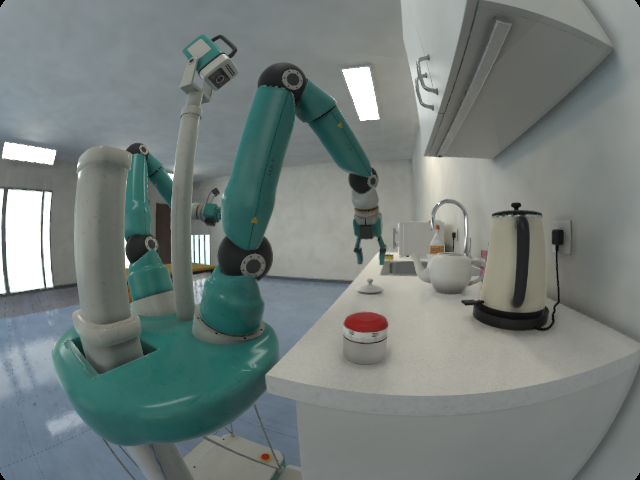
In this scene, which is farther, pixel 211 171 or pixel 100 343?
pixel 211 171

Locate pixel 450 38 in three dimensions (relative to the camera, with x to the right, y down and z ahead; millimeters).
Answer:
(248, -383, 289)

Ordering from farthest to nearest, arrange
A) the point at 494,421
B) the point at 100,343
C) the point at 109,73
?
the point at 109,73 > the point at 100,343 > the point at 494,421

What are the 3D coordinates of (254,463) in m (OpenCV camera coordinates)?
(-0.249, 0.851, 0.600)

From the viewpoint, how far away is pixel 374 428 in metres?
0.219

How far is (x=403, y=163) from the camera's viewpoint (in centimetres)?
471.8

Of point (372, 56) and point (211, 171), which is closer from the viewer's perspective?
point (372, 56)

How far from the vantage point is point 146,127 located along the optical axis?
261.8 centimetres

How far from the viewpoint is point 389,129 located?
3.295 m

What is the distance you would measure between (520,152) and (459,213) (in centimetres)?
91.1

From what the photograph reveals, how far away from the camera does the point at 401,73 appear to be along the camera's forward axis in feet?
6.184

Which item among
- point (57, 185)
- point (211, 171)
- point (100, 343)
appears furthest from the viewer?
point (211, 171)

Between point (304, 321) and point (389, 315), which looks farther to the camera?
point (304, 321)

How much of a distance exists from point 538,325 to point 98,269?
759 millimetres

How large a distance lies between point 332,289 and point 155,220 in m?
5.125

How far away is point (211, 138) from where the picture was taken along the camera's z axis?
11.359 ft

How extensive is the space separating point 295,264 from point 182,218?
16.631 ft

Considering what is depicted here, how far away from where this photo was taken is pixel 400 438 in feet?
0.685

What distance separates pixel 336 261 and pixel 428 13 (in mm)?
4969

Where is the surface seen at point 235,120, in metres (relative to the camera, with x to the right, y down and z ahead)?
(-1.192, -1.686, 2.934)

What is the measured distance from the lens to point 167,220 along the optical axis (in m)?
5.963

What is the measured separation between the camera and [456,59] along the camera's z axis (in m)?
0.311

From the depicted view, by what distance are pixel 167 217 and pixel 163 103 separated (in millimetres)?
4695
